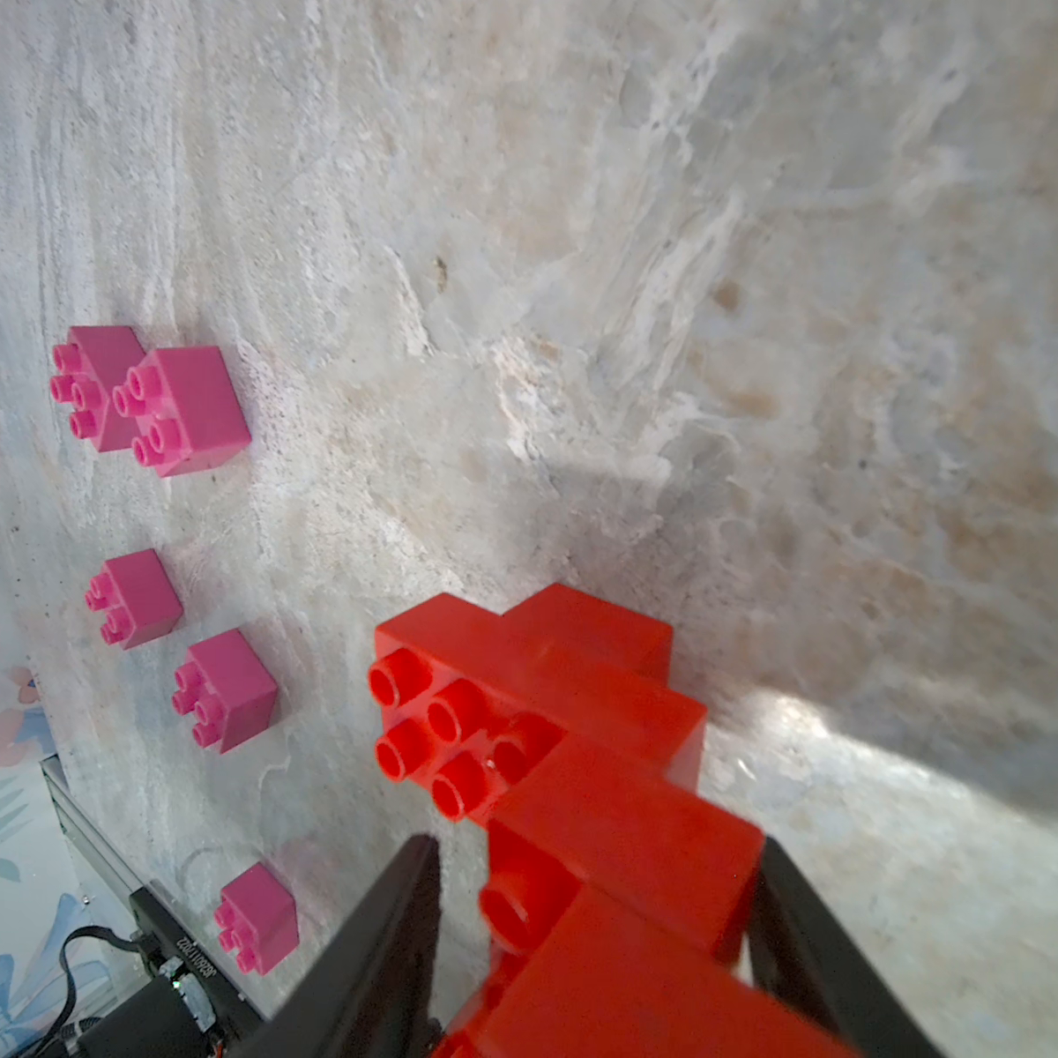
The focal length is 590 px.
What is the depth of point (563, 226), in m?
0.115
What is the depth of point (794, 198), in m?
0.092
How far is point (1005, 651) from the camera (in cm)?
9.1
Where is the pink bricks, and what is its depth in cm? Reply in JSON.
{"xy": [226, 688], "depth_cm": 22.5}
